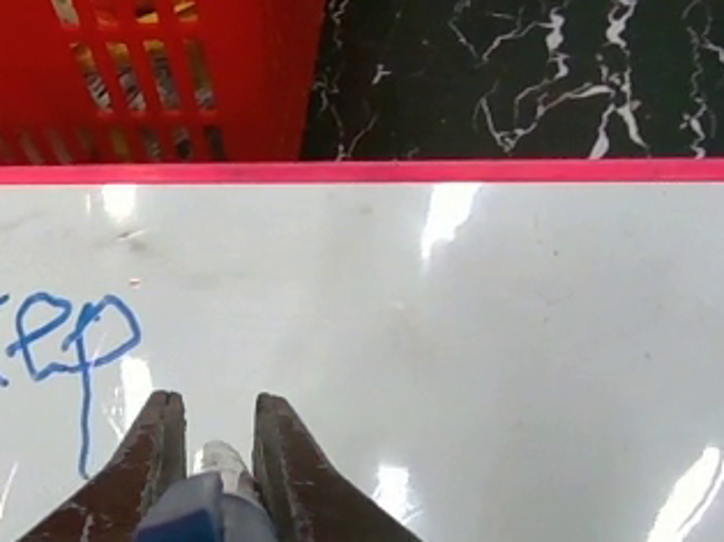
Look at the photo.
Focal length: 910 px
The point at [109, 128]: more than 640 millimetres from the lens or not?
Nope.
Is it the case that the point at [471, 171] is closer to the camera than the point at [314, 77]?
Yep.
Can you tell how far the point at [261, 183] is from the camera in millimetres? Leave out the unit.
255
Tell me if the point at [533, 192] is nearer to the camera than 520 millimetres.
Yep.
